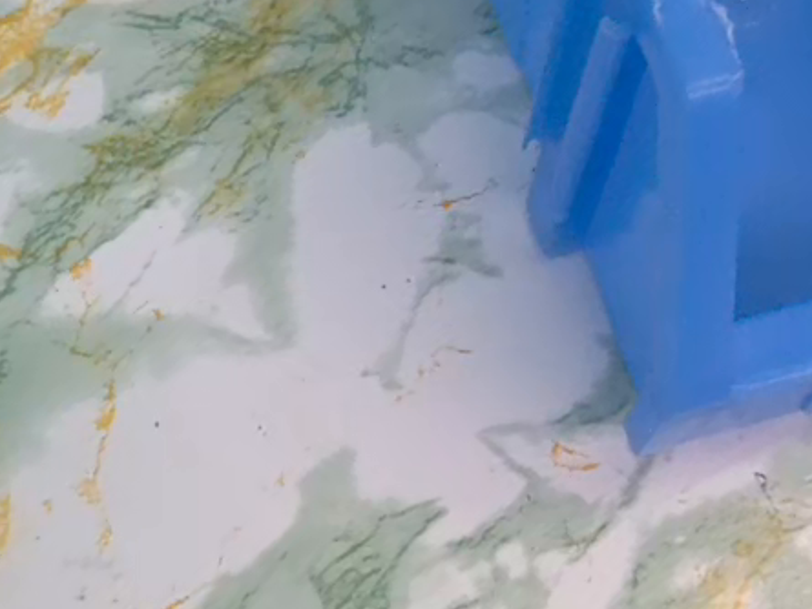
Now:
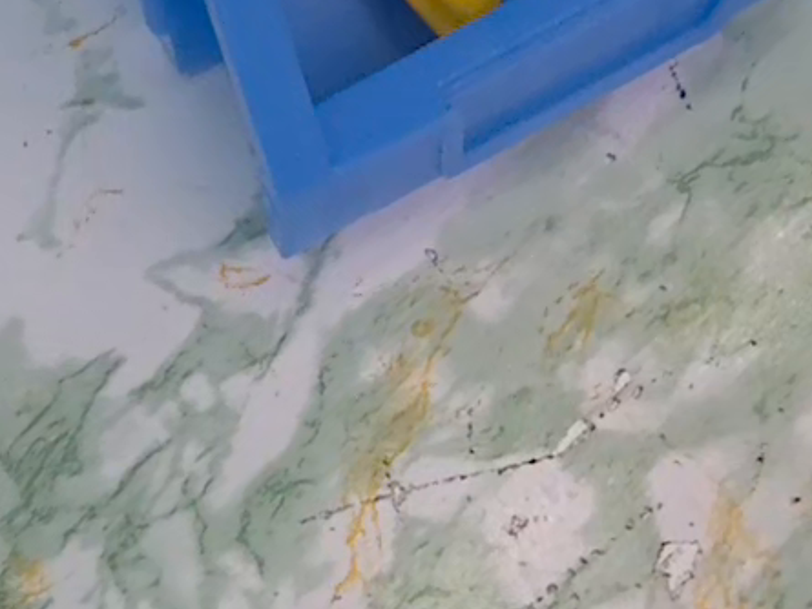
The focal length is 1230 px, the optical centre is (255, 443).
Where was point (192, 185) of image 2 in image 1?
[535, 360]
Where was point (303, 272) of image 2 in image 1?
[633, 468]
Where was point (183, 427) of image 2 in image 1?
[493, 590]
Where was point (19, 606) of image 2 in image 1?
out of view
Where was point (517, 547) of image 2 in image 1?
out of view
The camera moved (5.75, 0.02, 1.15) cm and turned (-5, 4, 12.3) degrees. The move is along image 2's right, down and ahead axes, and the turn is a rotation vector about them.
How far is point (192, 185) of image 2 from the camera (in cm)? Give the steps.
Match in image 1: (535, 360)
Lens distortion: small, but non-square pixels can throw off triangulation
Estimated depth: about 30.4 cm
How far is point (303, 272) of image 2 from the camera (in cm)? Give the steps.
Match in image 1: (633, 468)
Lens distortion: small, but non-square pixels can throw off triangulation
Estimated depth: about 29.8 cm
